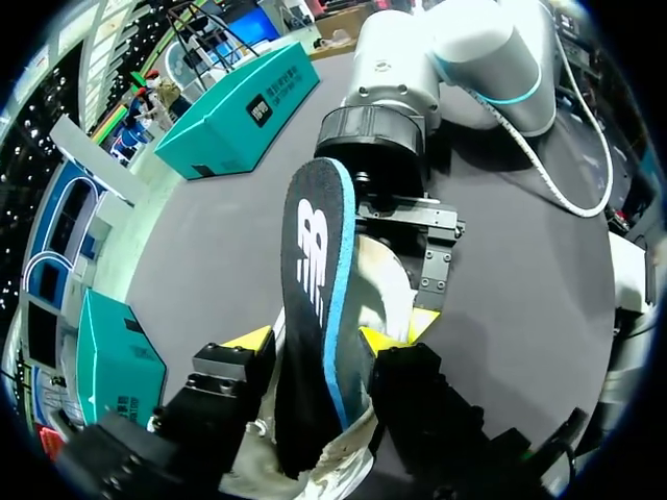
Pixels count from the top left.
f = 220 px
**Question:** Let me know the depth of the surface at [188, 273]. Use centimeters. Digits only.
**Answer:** 33.8

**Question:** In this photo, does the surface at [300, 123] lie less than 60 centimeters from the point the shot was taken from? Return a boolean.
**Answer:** True

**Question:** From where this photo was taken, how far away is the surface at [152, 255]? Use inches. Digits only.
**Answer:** 17.0

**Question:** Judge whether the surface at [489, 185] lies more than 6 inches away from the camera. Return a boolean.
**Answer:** True

